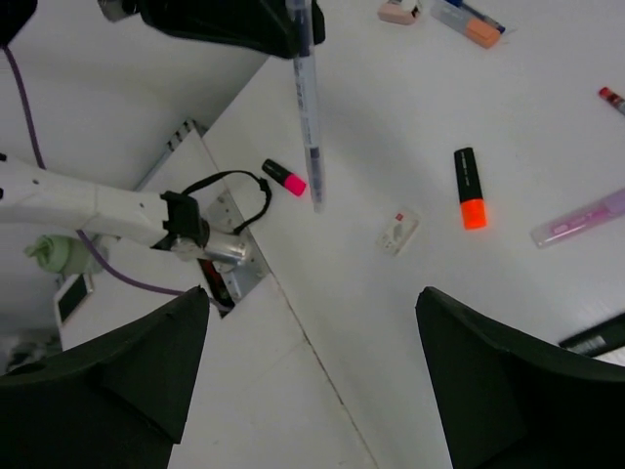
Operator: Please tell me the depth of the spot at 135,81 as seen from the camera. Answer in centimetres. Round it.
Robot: 75 cm.
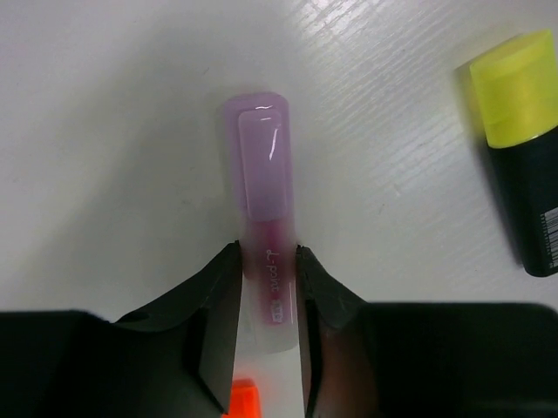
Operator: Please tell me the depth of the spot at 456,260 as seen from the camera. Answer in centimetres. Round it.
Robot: 16 cm.
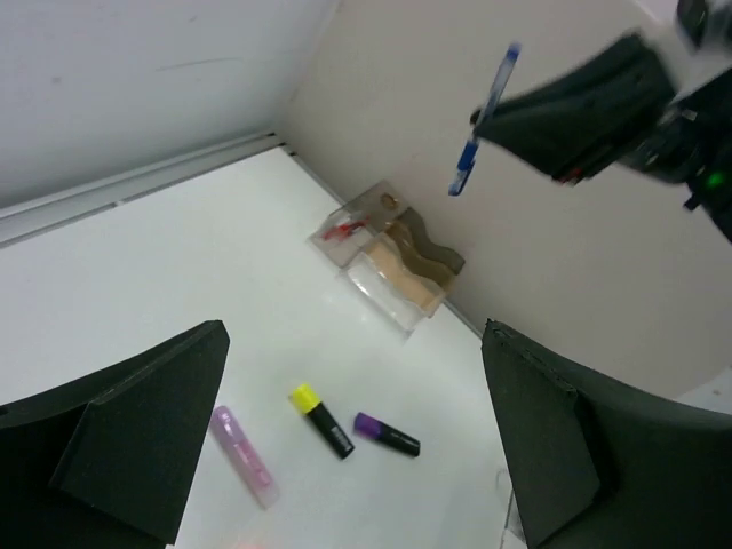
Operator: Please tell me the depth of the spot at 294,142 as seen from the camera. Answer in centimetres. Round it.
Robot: 97 cm.
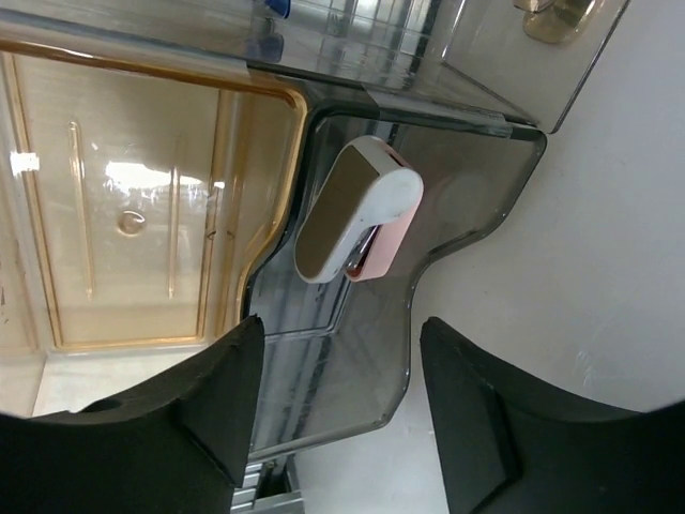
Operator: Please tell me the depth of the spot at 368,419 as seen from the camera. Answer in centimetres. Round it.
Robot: 21 cm.
